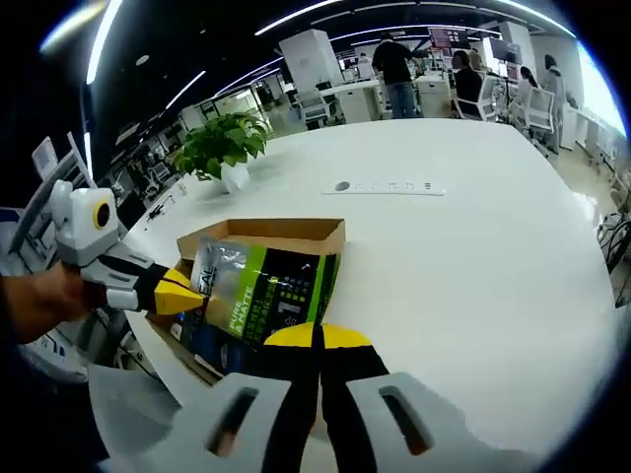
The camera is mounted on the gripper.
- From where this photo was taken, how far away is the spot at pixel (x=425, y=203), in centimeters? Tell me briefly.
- The estimated depth of the spot at pixel (x=425, y=203) from the camera is 38.2 cm.
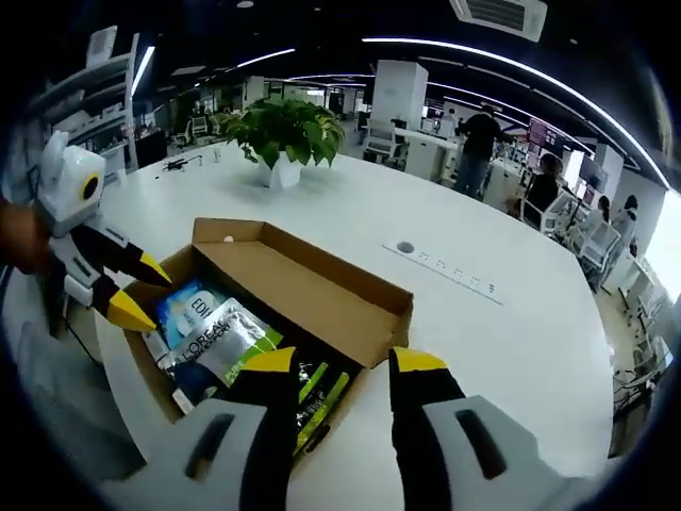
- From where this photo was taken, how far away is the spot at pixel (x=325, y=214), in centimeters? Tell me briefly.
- The estimated depth of the spot at pixel (x=325, y=214) from the camera is 57.0 cm.
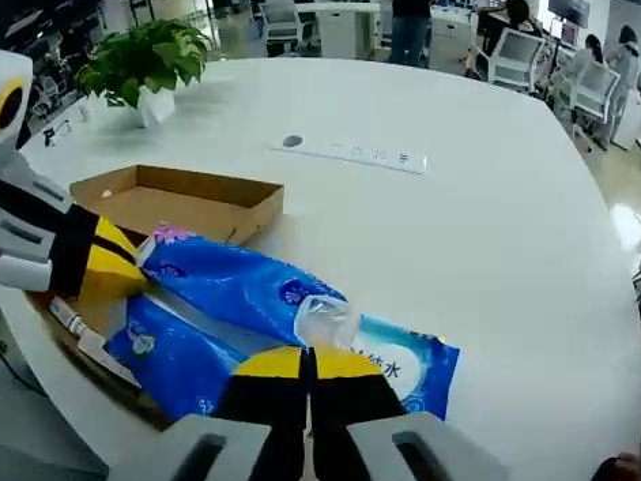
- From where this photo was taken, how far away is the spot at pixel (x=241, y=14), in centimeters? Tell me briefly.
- The estimated depth of the spot at pixel (x=241, y=14) from the camera is 414.3 cm.
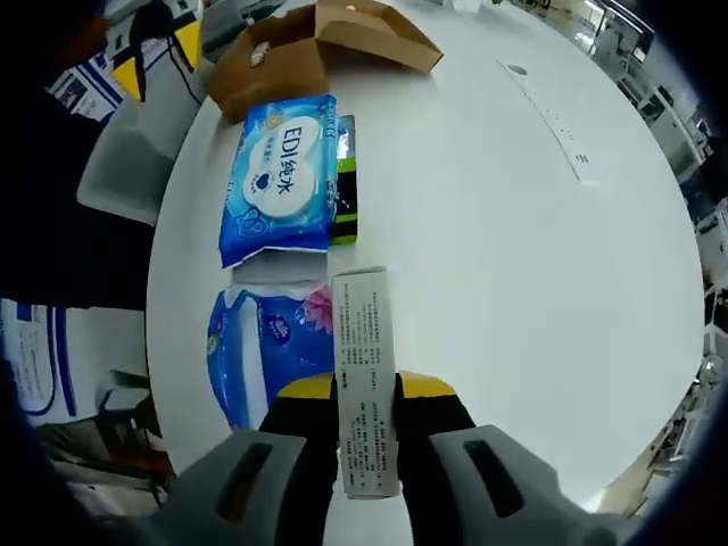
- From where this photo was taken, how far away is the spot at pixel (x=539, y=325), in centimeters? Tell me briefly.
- The estimated depth of the spot at pixel (x=539, y=325) from the camera is 16.3 cm.
